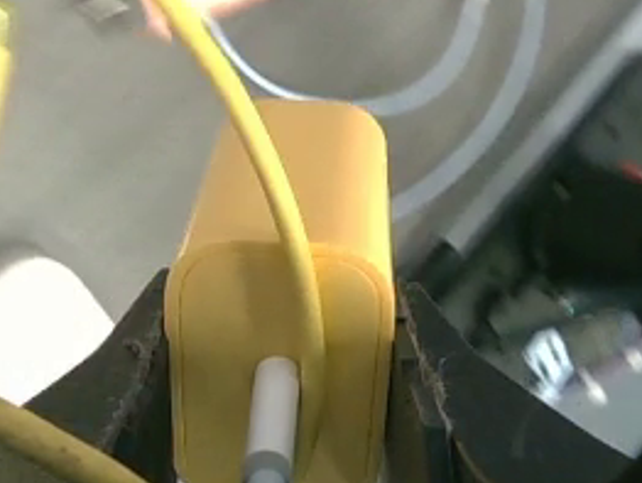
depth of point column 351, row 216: 12.0 cm
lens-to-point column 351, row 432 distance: 12.2 cm
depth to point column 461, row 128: 41.6 cm
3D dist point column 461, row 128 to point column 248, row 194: 30.7 cm
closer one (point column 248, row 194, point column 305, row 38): Point column 248, row 194
